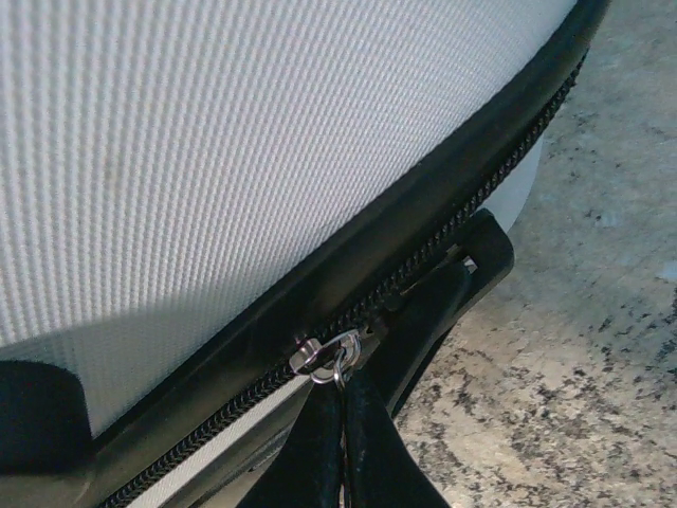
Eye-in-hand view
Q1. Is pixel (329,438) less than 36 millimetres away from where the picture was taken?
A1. No.

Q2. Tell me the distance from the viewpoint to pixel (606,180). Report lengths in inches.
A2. 6.5 inches.

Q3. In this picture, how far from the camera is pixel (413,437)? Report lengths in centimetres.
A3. 16.9 centimetres.

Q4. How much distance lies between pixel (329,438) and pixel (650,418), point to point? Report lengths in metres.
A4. 0.136 metres.

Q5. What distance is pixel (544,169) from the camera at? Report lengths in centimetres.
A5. 17.7 centimetres.

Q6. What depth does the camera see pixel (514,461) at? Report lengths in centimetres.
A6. 15.3 centimetres.

